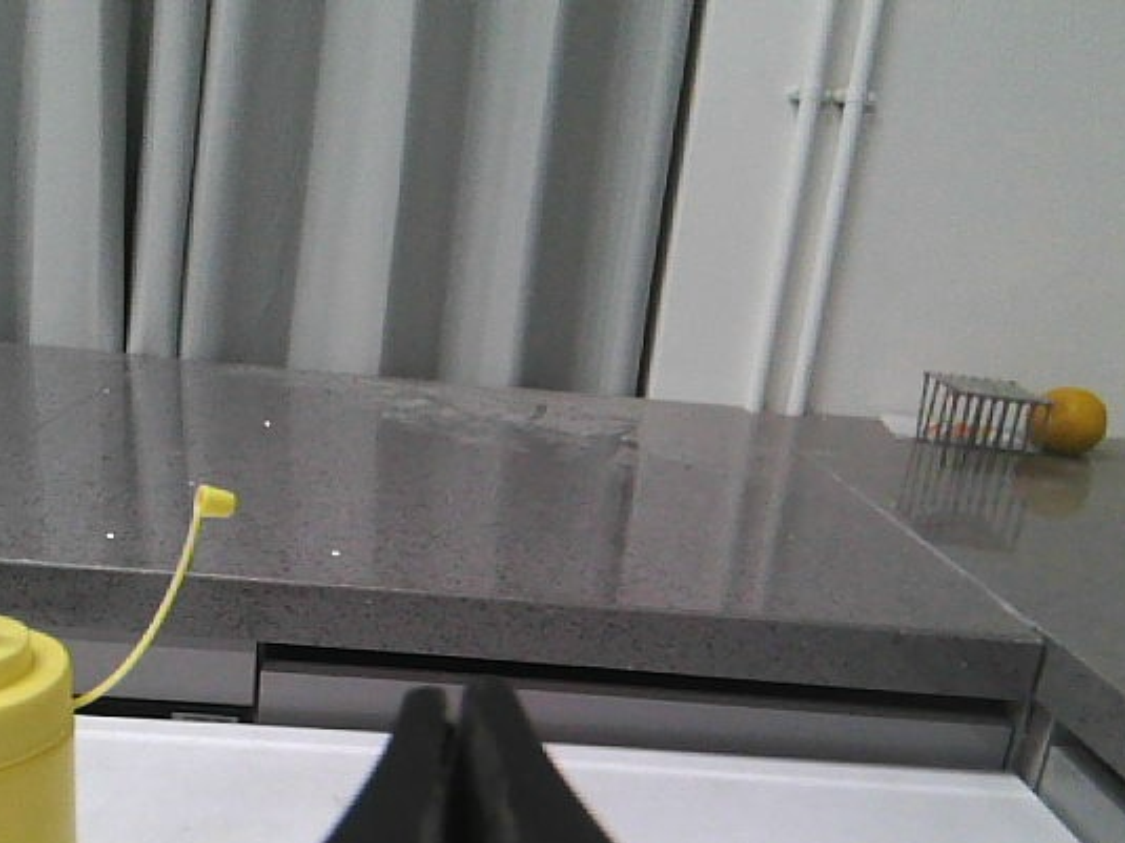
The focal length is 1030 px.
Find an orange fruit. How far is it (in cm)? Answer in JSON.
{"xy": [1067, 421], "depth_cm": 106.6}
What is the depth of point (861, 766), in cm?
62.5
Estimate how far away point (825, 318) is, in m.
1.150
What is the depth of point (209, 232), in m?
1.136
